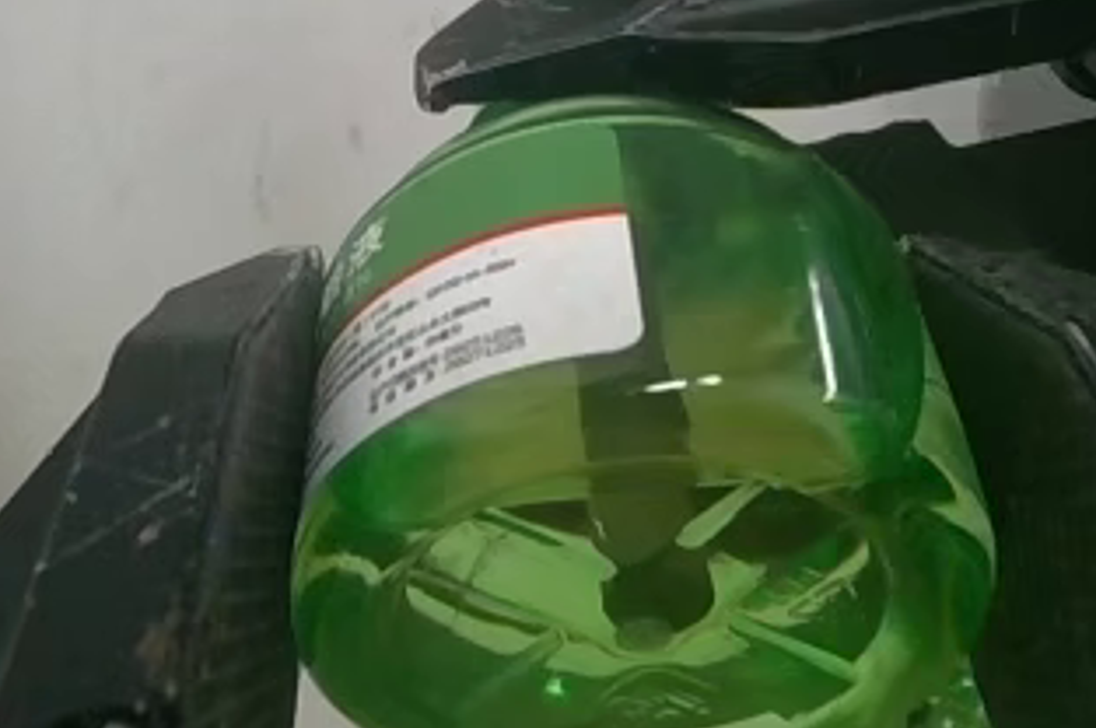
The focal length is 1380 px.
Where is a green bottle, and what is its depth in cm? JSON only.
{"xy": [635, 540], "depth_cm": 7.6}
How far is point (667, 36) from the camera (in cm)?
9.4
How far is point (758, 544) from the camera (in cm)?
7.6
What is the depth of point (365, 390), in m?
0.078
